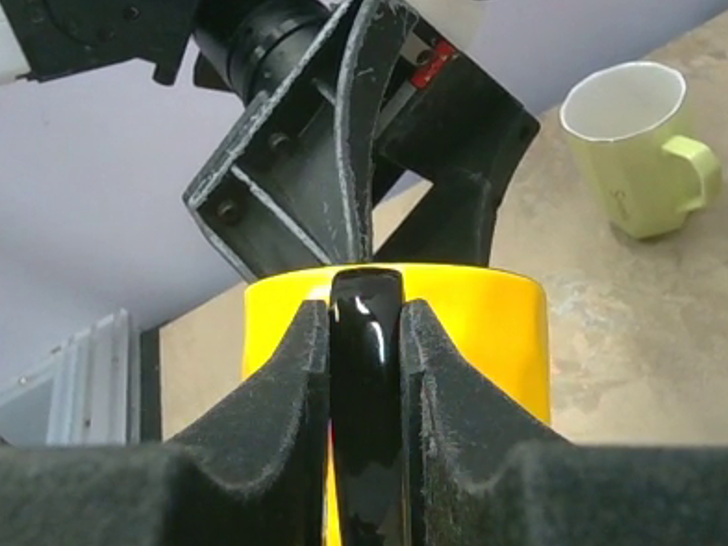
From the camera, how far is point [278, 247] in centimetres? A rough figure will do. ~24cm
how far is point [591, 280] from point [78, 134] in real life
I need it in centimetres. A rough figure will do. ~46cm
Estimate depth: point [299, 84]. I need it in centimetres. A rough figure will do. ~23cm
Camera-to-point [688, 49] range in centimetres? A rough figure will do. ~66cm
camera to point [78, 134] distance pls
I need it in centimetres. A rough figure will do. ~64cm
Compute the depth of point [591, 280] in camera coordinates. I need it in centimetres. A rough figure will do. ~54cm
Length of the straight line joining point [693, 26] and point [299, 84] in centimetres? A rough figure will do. ~63cm
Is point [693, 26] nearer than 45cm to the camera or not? no
